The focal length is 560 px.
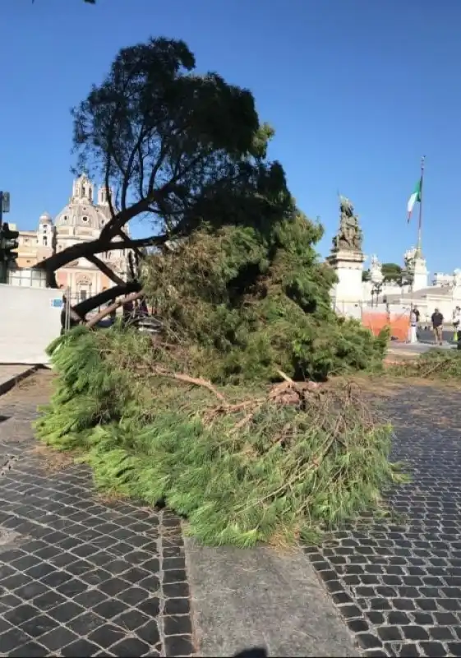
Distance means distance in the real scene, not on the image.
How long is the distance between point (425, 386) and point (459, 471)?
7183 millimetres

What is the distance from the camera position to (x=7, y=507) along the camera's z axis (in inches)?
176

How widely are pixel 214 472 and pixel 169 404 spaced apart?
1.29 metres

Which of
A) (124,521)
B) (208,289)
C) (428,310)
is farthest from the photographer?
(428,310)

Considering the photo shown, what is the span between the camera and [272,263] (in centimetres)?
1093

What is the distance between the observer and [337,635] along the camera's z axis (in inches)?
107

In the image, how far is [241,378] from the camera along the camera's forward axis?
8.57 meters

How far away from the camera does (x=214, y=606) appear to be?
2.98 metres

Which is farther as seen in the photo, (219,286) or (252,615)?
(219,286)

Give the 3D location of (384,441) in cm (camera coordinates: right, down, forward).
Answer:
(125, 92, 457)

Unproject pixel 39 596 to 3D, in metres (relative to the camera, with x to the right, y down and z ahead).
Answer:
(-1.06, 1.48, 3.10)

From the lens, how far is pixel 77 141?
13.2 m

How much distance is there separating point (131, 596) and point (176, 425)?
1622mm

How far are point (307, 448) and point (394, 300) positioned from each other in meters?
43.6

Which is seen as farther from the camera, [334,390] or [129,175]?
[129,175]

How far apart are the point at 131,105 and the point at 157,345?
7.96 metres

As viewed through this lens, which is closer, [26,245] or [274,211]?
[274,211]

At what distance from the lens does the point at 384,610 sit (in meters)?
2.99

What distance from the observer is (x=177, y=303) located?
8.71m

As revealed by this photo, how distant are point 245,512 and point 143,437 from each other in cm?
138

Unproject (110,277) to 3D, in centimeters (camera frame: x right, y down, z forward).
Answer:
(-305, -130, 1424)

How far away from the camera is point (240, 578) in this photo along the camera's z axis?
3.29 metres

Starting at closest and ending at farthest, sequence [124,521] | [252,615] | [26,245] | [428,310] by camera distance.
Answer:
1. [252,615]
2. [124,521]
3. [428,310]
4. [26,245]
